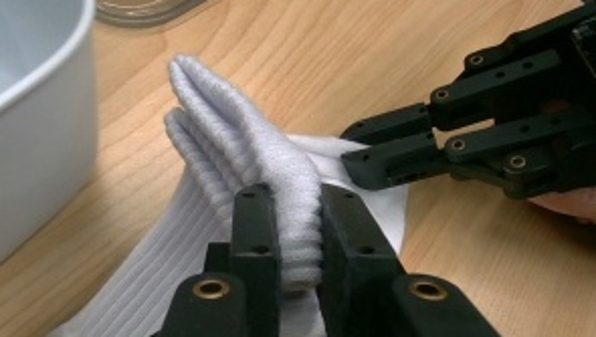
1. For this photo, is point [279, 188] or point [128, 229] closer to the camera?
Going with point [279, 188].
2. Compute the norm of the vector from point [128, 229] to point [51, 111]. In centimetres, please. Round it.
Just about 7 centimetres.
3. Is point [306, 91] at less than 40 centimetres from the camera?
Yes
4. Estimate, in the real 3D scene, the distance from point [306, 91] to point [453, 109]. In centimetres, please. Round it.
Estimated: 8 centimetres.
